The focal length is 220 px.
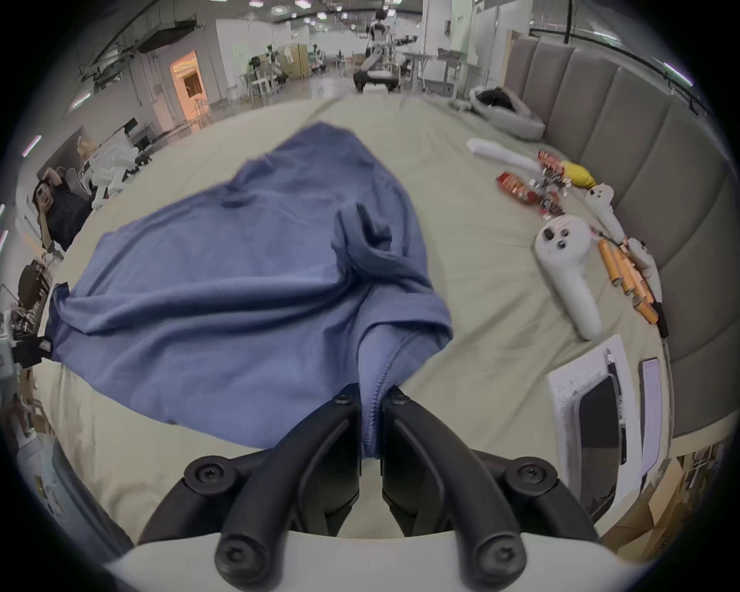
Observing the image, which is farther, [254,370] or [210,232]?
[210,232]

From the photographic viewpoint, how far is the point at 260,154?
30.0 cm

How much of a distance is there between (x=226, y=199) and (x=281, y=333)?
20.0 centimetres

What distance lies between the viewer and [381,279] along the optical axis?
159 mm

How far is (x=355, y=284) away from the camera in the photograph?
0.166 m

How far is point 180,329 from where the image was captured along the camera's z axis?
147mm

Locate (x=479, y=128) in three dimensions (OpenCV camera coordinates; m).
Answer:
(0.252, -0.389, 0.367)

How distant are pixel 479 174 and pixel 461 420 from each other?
0.307 m

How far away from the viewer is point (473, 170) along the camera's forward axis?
26.3cm

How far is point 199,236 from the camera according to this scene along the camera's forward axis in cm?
20.5

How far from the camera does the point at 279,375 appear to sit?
141mm

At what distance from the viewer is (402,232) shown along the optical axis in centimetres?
19.0

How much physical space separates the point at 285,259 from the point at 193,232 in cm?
15.6

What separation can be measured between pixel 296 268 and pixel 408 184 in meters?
0.167

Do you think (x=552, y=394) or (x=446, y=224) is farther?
(x=446, y=224)

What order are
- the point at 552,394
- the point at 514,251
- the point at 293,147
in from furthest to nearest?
the point at 293,147, the point at 514,251, the point at 552,394

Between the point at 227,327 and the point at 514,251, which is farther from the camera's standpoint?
the point at 514,251

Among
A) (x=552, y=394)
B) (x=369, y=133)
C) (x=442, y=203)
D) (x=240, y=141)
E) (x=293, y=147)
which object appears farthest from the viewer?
(x=240, y=141)

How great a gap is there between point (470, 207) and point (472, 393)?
0.197 m

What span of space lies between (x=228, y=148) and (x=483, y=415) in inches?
23.71

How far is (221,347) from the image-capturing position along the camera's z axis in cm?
14.9

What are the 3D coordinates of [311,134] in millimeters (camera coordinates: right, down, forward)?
(-80, -222, 242)

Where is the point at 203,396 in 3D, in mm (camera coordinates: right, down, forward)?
(-132, 79, 129)
